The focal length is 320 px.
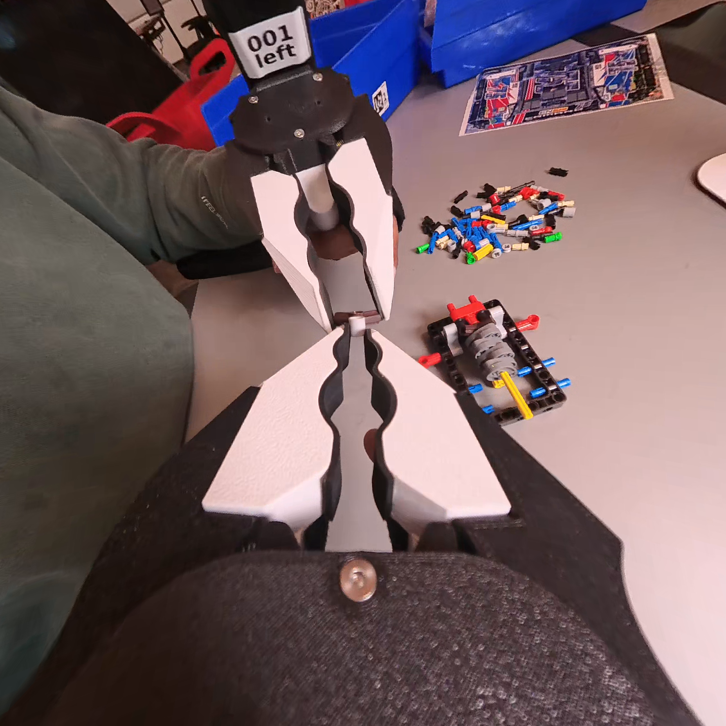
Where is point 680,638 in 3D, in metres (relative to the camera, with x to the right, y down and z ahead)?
(0.132, 0.115, 0.134)

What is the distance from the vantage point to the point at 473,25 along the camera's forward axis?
40.7cm

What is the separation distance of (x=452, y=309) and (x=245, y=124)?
0.562ft

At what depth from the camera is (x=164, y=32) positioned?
340.9cm

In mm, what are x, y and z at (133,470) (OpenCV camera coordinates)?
(-160, 75, 219)

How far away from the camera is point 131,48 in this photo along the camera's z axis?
3.030 feet

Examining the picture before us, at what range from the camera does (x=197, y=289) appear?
1.256 feet

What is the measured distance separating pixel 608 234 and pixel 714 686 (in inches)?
10.41

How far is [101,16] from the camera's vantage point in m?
0.876

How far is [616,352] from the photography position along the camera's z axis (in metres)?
0.201

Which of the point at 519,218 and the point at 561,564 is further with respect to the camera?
the point at 519,218

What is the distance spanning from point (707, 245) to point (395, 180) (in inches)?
11.48

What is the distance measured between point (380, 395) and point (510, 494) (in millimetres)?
49

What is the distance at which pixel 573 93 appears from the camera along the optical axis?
1.196ft

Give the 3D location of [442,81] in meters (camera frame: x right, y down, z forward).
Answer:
(0.117, -0.413, 0.461)

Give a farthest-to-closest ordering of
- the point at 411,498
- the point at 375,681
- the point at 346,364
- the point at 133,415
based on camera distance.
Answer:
the point at 133,415, the point at 346,364, the point at 411,498, the point at 375,681

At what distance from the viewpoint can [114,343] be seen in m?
0.239

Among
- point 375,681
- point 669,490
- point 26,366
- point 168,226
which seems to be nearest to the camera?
point 375,681

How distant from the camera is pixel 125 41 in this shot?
2.993 ft

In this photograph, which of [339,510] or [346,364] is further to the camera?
[339,510]

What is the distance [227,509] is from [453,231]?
0.985 ft

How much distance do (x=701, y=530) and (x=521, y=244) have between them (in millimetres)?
211

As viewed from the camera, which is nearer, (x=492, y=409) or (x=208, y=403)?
(x=492, y=409)
